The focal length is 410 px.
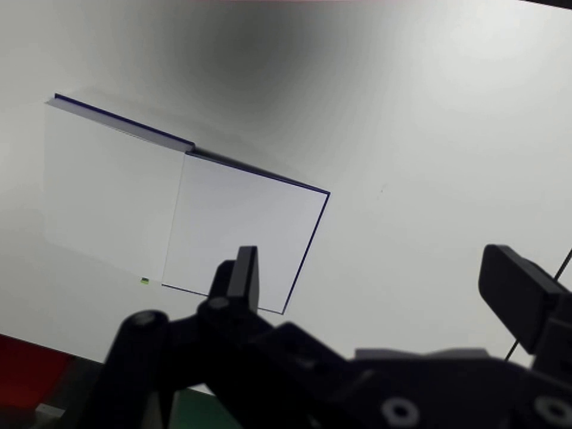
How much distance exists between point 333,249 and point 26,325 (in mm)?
632

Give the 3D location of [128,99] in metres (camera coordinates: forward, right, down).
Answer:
(0.555, -0.214, -0.157)

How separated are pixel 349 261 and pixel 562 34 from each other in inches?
14.68

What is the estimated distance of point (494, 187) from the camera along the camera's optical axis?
51.8cm

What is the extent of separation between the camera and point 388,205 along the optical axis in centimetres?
55.5

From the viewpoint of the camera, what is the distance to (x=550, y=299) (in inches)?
4.71

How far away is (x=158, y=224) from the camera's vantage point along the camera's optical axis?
60.0cm

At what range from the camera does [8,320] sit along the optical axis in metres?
0.807

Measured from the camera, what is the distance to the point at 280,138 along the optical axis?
542 mm

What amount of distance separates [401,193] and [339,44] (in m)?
0.206

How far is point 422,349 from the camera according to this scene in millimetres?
653

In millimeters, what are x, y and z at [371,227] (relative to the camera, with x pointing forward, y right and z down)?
(575, 121, 19)

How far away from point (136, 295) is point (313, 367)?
2.268ft

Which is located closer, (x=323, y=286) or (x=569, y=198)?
(x=569, y=198)

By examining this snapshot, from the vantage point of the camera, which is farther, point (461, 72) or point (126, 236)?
point (126, 236)

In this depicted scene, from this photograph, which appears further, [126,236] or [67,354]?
[67,354]

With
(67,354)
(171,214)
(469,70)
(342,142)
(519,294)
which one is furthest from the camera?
(67,354)

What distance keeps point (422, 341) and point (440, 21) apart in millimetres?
461

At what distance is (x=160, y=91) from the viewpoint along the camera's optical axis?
54.3 cm

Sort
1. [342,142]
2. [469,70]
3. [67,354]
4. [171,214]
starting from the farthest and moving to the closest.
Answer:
[67,354] → [171,214] → [342,142] → [469,70]

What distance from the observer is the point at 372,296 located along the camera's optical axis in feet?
2.052

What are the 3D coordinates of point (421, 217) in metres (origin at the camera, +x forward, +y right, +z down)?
(0.555, 0.185, 0.004)

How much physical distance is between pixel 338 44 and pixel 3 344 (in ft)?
3.245
